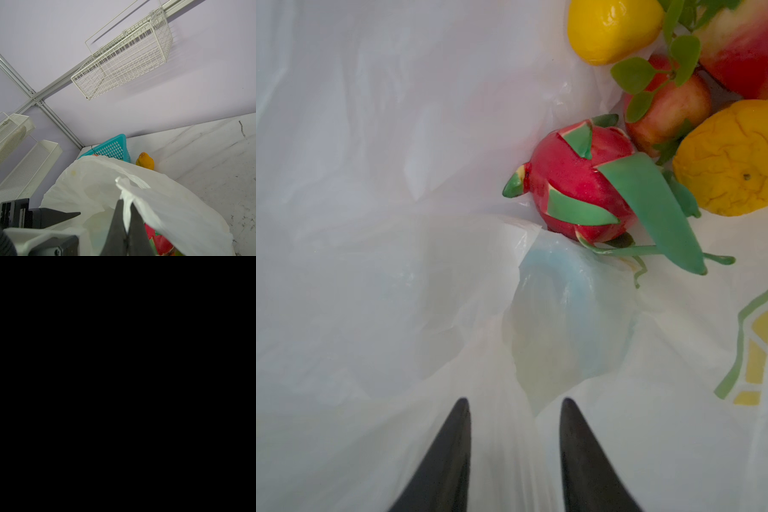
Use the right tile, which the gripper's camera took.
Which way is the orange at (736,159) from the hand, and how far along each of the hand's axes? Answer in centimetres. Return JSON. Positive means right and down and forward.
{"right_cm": 13, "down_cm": -6, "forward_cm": 10}
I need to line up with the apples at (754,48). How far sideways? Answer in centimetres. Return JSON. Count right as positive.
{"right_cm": 14}
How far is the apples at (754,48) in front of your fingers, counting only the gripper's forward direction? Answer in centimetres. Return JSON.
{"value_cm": 13}
